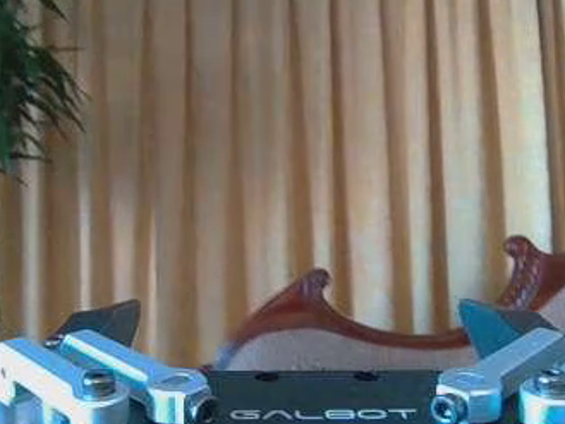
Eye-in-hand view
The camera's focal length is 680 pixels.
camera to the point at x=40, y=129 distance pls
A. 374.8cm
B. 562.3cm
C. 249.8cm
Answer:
C. 249.8cm
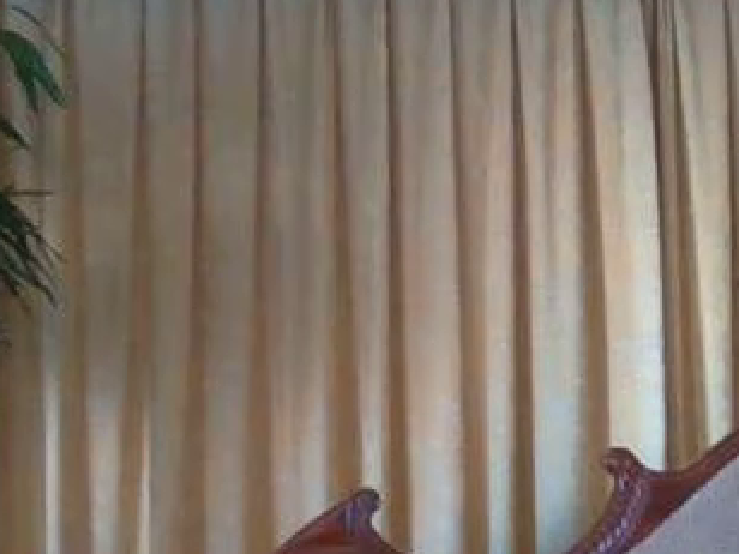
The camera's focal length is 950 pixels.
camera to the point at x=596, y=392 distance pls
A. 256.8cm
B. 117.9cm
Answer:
A. 256.8cm
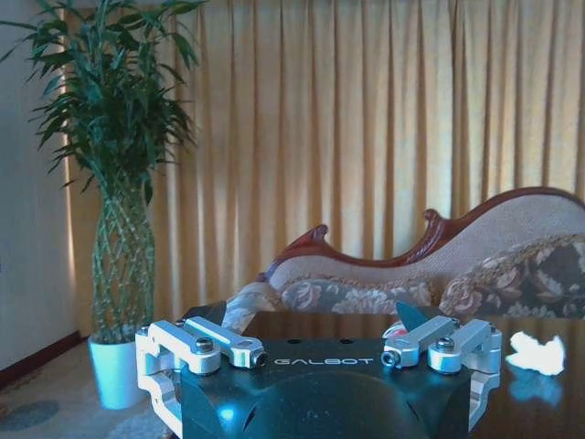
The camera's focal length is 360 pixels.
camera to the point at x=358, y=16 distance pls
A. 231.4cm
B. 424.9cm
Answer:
A. 231.4cm
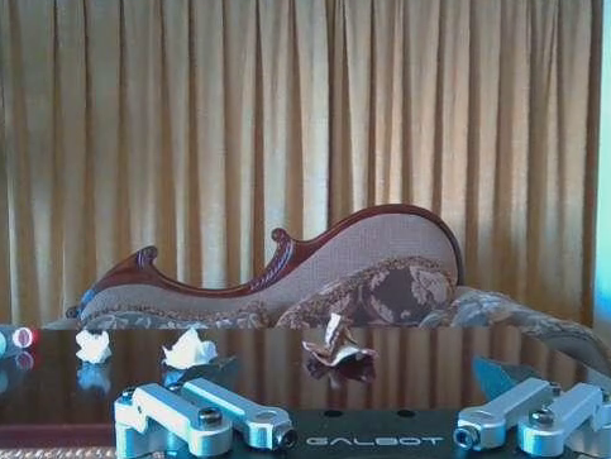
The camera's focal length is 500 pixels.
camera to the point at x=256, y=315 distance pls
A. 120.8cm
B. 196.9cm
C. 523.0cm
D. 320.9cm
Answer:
B. 196.9cm
